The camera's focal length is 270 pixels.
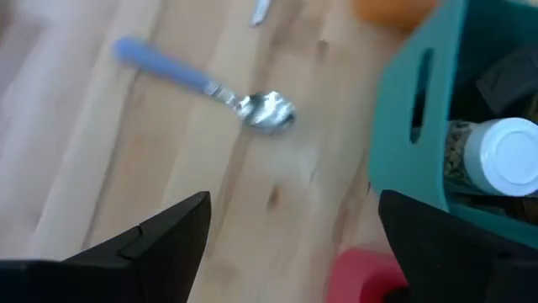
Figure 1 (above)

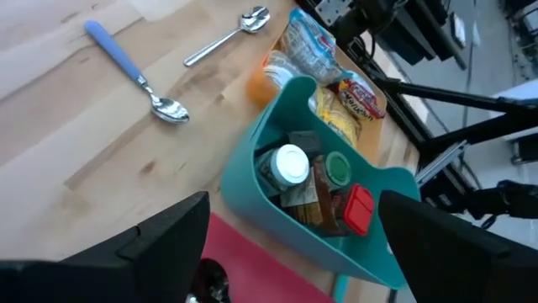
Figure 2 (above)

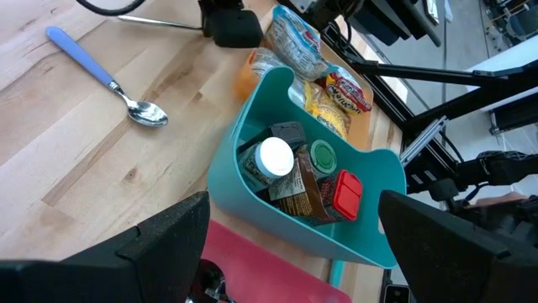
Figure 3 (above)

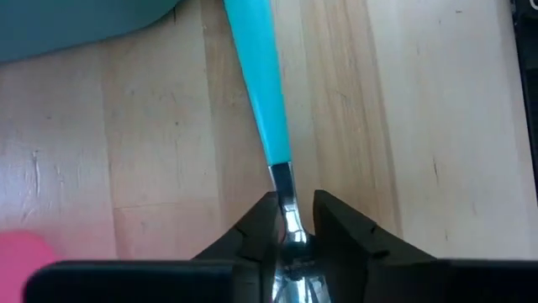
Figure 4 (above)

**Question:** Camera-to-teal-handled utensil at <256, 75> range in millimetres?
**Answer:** Approx. 101 mm

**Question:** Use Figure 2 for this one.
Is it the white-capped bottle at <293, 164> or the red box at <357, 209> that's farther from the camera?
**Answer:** The red box

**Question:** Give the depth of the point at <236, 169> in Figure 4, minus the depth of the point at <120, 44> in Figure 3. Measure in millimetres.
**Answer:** -241 mm

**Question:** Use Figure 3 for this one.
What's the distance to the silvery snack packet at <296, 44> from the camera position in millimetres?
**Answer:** Approx. 427 mm

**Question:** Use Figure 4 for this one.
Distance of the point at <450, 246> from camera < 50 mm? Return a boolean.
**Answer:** False

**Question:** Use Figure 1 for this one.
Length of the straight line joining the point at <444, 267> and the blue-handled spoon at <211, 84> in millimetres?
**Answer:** Approx. 210 mm

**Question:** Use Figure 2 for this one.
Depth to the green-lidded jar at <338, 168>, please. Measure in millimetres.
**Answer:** Approx. 341 mm

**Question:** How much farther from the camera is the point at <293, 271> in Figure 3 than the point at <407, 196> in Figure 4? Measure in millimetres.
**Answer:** 267 mm

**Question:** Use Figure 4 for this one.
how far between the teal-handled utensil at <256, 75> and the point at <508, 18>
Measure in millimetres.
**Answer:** Approx. 113 mm

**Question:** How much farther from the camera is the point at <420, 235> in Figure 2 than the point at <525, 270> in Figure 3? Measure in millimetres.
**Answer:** 30 mm

